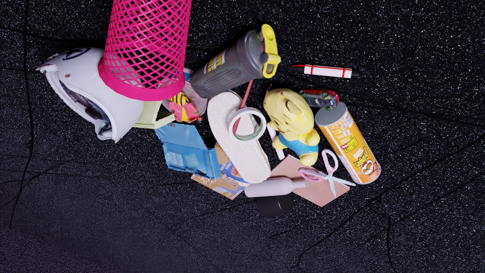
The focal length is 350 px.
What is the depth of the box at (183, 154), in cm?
98.3
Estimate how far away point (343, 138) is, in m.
0.783
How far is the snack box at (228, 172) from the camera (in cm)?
103.4
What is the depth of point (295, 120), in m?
0.757
